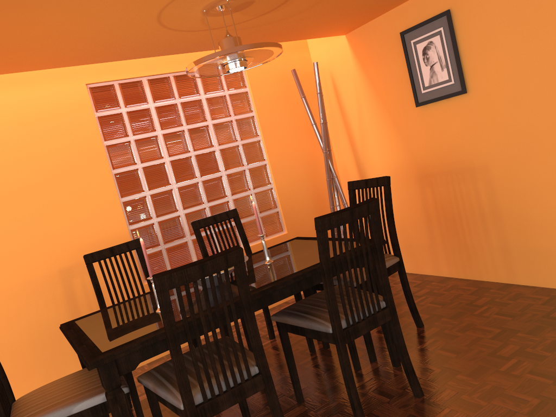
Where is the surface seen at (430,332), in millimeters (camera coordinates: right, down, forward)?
(761, 615, 2396)

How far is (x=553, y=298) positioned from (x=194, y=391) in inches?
74.6

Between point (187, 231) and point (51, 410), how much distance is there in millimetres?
1642

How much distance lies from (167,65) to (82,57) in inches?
33.4

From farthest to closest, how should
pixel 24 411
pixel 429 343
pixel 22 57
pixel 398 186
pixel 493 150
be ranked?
pixel 398 186 > pixel 493 150 > pixel 429 343 > pixel 22 57 > pixel 24 411

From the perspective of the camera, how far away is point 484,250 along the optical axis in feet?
9.30

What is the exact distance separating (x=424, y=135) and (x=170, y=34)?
1616mm

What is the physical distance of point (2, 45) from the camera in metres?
1.88

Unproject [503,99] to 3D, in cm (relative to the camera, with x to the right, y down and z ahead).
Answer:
(116, -56, 249)

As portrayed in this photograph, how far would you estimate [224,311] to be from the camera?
147 cm

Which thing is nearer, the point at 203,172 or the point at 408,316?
the point at 408,316

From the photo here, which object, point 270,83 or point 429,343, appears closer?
point 429,343

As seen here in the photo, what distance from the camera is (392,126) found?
10.4 ft

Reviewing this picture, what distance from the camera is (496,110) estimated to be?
2.54 meters

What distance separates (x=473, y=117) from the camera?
266 centimetres

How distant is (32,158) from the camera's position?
2.67 m

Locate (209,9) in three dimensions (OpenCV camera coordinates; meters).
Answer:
(-0.30, -0.86, 2.08)

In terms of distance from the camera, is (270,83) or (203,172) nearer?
(203,172)

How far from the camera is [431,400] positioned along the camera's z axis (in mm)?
1820

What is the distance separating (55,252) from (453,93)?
94.7 inches

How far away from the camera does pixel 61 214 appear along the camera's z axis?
2.74 meters

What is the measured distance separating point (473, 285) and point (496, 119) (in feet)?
3.22

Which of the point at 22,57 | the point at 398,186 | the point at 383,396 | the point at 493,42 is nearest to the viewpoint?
the point at 383,396
